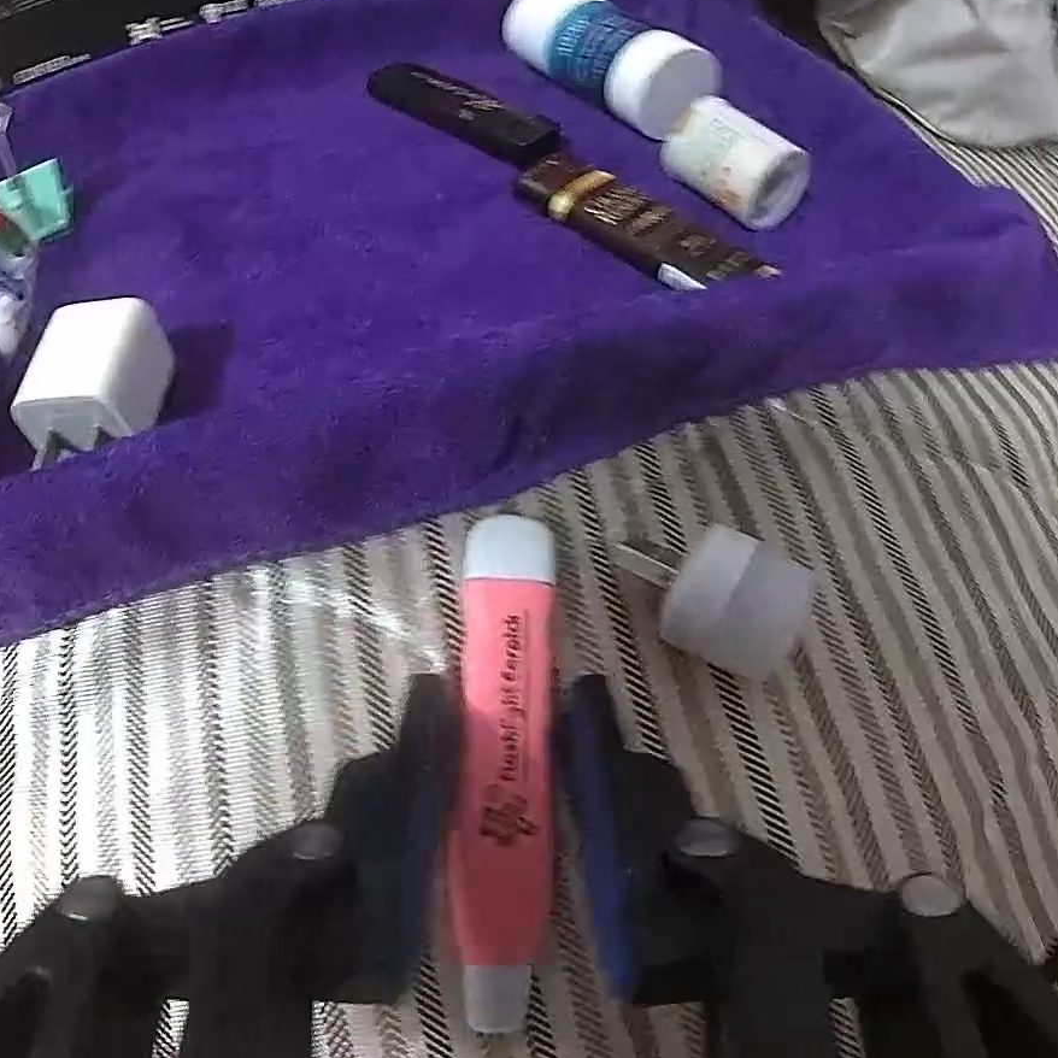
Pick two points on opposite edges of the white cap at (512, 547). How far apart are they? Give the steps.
Actual size ~ 1.6 cm
Endpoints: (465, 545), (553, 550)
Size in pixels = sqrt((553 - 465)**2 + (550 - 545)**2) = 88 px
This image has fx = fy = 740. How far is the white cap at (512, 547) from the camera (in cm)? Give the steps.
Depth = focal length * actual size / size in pixels = 740 * 1.6 / 88 = 13.5 cm
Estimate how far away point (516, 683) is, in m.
0.118
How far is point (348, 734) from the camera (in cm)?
12.6
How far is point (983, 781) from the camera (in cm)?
11.6
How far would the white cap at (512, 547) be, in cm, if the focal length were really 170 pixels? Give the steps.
Depth = focal length * actual size / size in pixels = 170 * 1.6 / 88 = 3.1 cm
